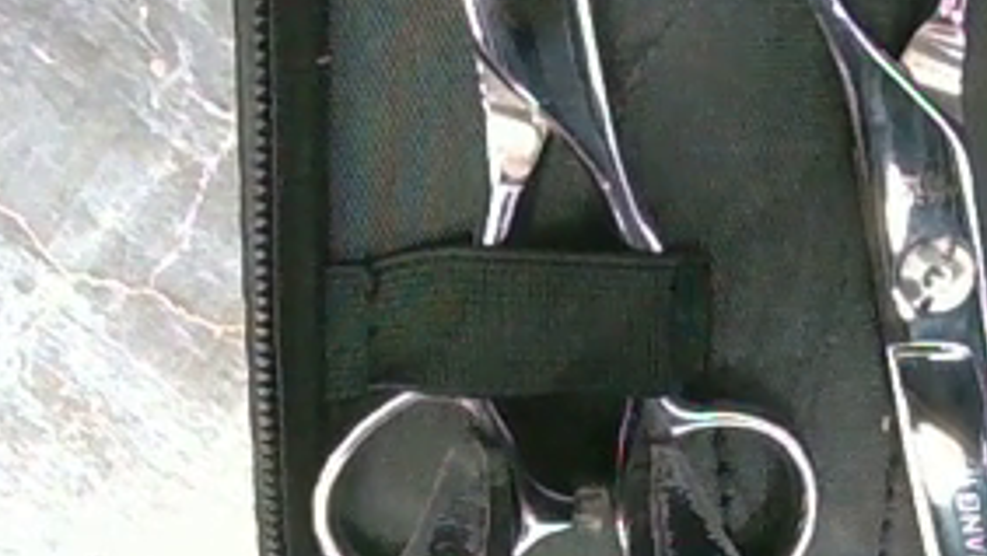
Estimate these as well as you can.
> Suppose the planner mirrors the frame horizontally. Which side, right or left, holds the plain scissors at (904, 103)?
left
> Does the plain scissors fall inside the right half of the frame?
yes
